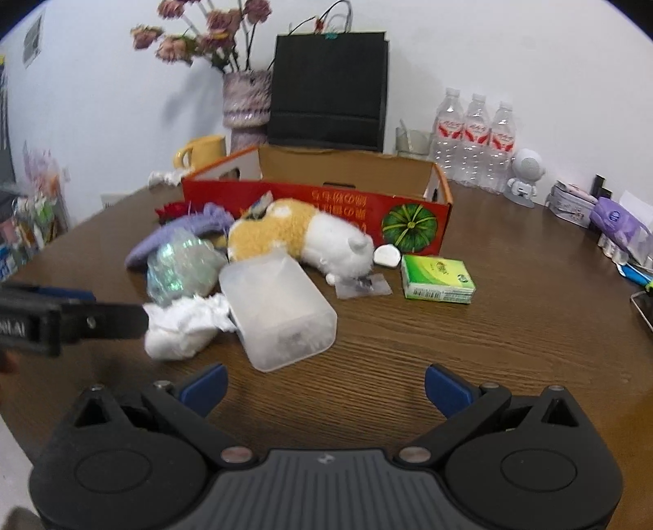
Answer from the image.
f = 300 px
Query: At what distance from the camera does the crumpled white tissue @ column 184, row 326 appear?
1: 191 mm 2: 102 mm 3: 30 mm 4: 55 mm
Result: 1
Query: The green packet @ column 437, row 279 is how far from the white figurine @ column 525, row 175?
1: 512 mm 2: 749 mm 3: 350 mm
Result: 1
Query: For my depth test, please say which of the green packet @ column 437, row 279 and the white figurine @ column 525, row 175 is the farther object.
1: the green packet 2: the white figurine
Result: 2
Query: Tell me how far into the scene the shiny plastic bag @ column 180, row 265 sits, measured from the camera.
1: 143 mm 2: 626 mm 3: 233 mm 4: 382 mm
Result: 3
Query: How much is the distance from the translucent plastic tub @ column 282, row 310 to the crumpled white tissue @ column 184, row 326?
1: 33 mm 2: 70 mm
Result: 2
